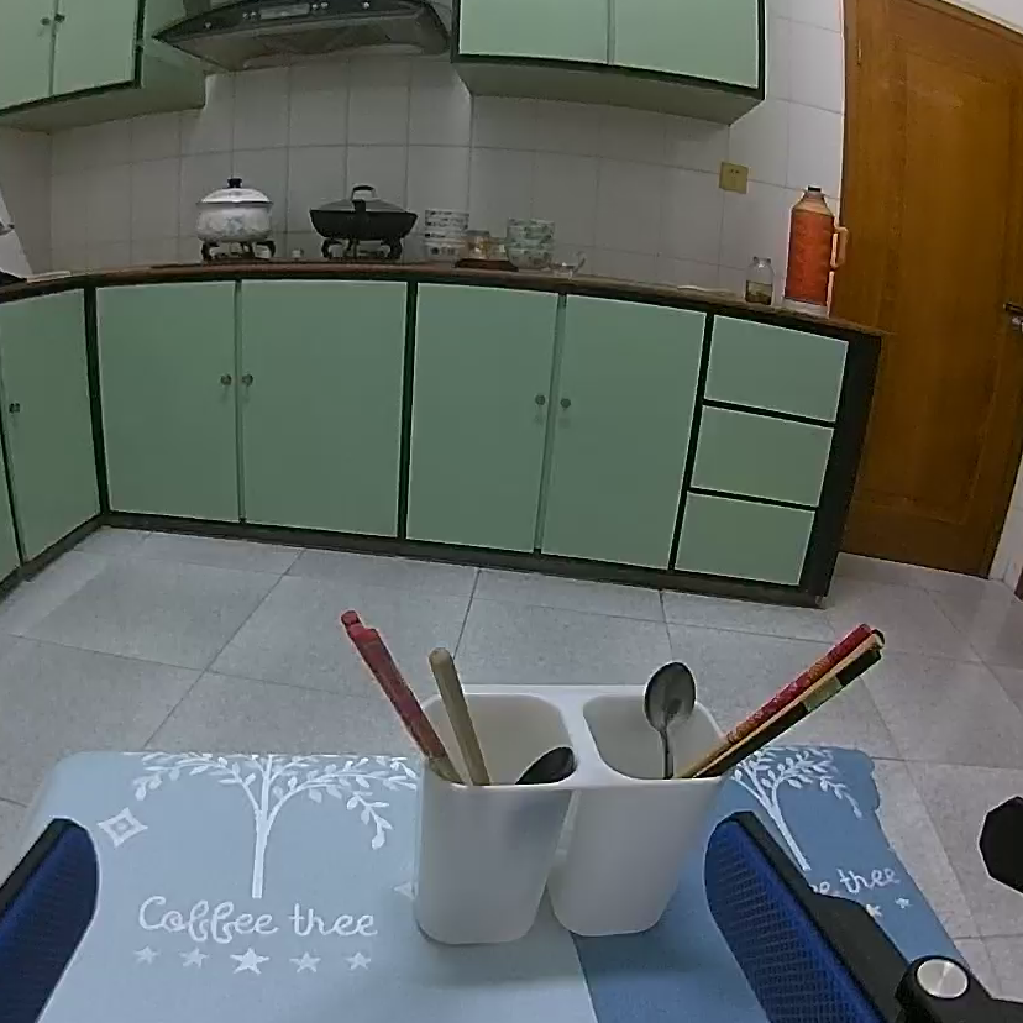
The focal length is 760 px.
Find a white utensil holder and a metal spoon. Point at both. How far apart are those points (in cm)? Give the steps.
White utensil holder: pixel (486, 841), depth: about 33.6 cm
Metal spoon: pixel (671, 691), depth: about 37.5 cm
Offset in the image plane: about 12.0 cm
Depth offset = 37.5 - 33.6 = 3.9 cm
Straight-line distance = sqrt(offset in the image plane^2 + depth offset^2) = sqrt(12.0^2 + 3.9^2) = 12.6 cm
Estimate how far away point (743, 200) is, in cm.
191.8
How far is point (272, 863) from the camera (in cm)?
42.7
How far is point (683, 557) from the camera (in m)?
1.926
